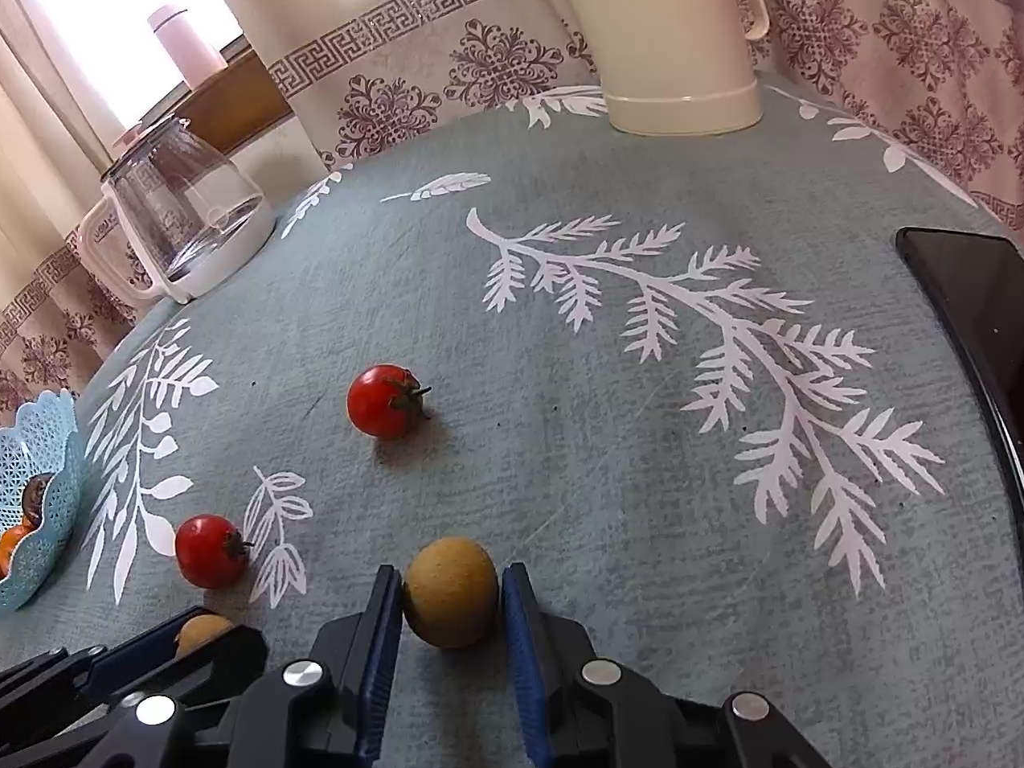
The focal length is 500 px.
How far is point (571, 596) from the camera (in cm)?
12.0
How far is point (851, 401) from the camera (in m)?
0.11
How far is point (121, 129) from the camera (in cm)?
49.8
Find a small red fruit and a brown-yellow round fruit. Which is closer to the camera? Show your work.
Small red fruit: at (211, 552), depth ≈ 16.5 cm
Brown-yellow round fruit: at (452, 589), depth ≈ 11.0 cm
Compare the depths: 11.0 < 16.5
Closer: brown-yellow round fruit
